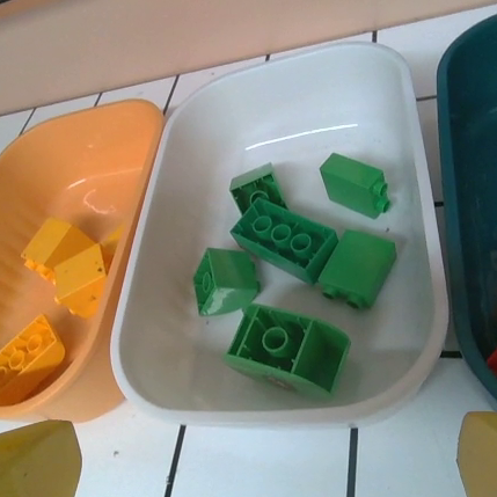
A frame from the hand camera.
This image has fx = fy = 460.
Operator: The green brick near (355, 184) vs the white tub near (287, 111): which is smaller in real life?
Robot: the green brick
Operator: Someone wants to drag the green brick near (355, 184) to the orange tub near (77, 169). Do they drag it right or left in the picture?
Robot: left
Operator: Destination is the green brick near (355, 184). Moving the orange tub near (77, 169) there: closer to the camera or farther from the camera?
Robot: closer
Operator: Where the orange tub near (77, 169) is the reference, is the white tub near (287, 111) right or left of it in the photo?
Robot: right
